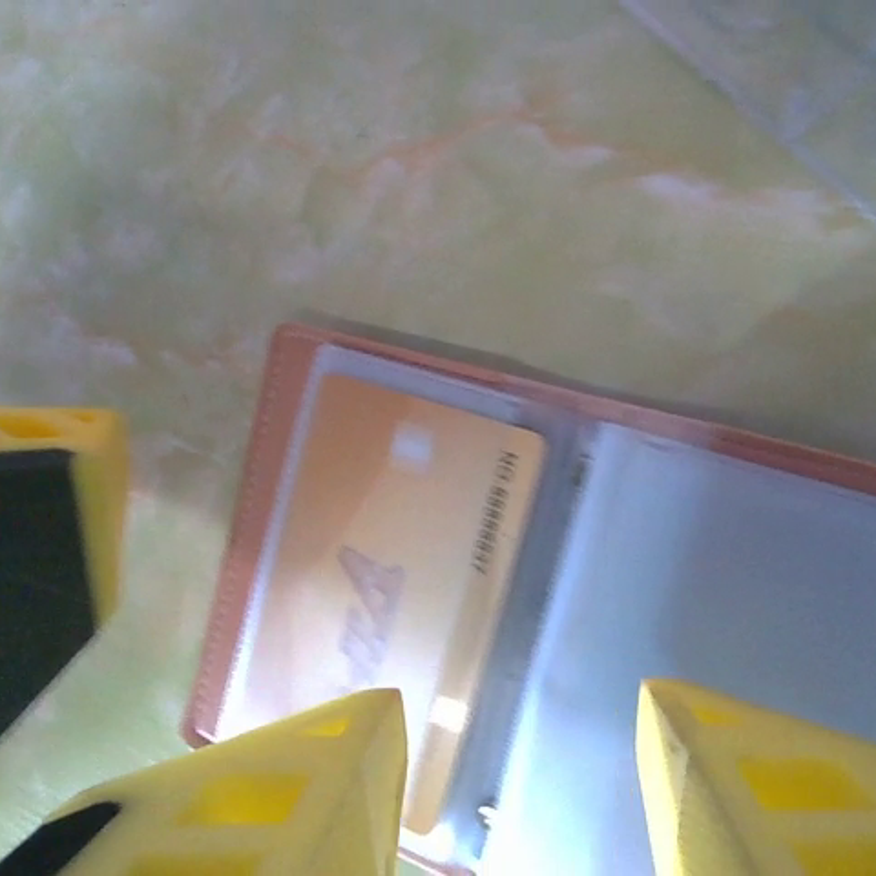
**Question:** Would the card holder at (869, 601) remain out of reach after the fingertips travel 5cm straight toward it?
**Answer:** Yes

**Question:** In terms of horizontal position, is the gold credit card to the right of the gripper?
**Answer:** No

**Question:** Would a 3.8cm advance of the gripper leave its fingertips short of the spot where they're even with the gold credit card?
**Answer:** Yes

